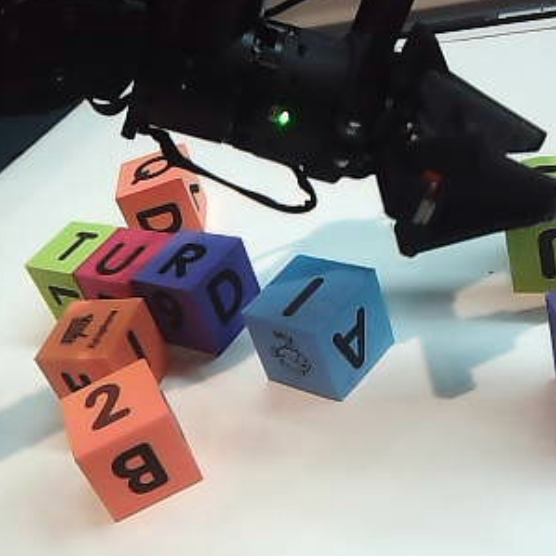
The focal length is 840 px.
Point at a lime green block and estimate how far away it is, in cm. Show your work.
Pixel: (51, 268)
Opposite edges: (41, 292), (110, 228)
Apparent span = √((110 − 41)² + (292 − 228)²) = 94 px
Actual span ≈ 6.4 cm
Distance from the camera = focal length × actual span ÷ apparent span = 840 × 6.4 ÷ 94 = 57.2 cm
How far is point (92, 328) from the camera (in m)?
0.479
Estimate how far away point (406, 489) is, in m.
0.379
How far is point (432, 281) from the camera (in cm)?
47.6
